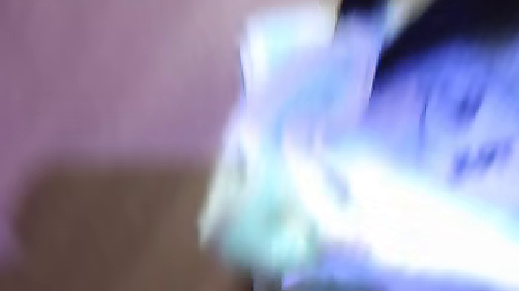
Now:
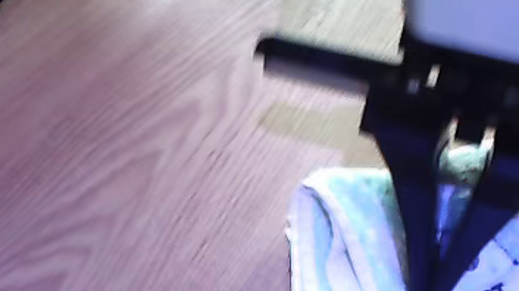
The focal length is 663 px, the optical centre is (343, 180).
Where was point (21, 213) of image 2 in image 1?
out of view
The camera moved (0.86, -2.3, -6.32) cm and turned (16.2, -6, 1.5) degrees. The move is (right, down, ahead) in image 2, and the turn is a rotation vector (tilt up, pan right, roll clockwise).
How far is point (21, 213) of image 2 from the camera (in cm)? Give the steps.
Match in image 1: out of view, so can't triangulate
Depth by eye ≈ 31.0 cm
